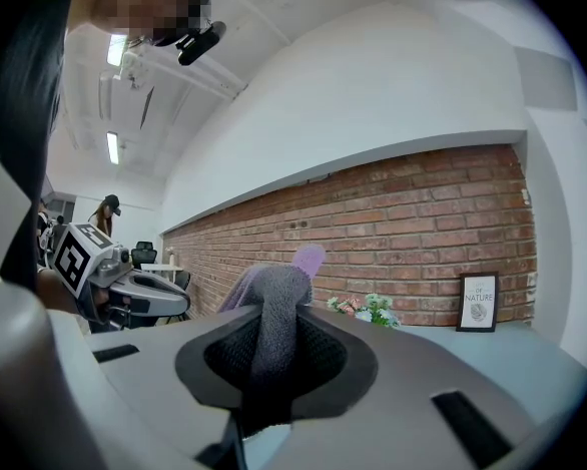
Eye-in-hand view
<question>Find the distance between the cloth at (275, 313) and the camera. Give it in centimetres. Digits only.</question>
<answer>9.3</answer>
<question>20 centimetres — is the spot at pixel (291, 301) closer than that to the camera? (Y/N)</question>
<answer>Y</answer>
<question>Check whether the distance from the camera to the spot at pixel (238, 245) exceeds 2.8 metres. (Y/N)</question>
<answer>N</answer>
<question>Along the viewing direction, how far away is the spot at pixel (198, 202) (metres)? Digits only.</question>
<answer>1.447</answer>
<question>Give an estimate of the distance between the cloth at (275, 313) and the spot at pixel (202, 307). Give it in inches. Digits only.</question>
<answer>74.2</answer>
